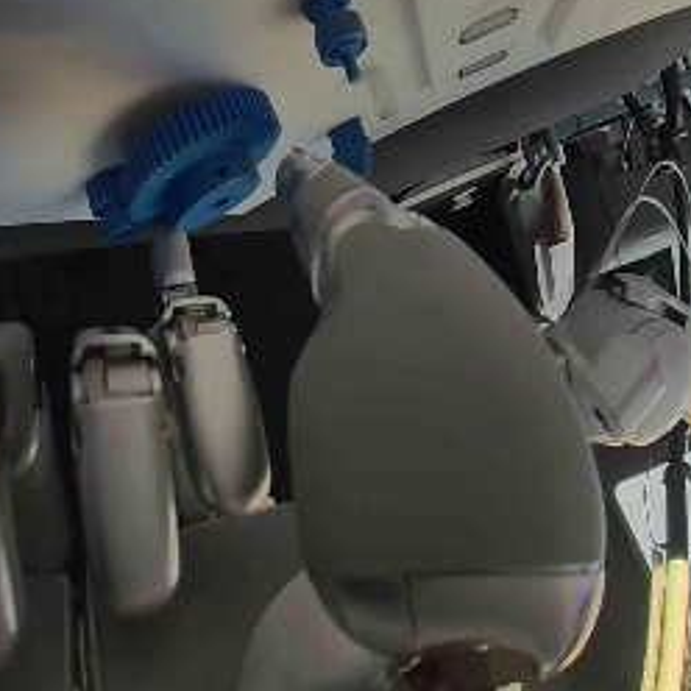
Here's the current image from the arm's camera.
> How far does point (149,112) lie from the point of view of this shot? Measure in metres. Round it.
About 0.10 metres
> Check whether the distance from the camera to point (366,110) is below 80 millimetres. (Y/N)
N
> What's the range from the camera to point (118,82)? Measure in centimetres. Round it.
About 8 centimetres
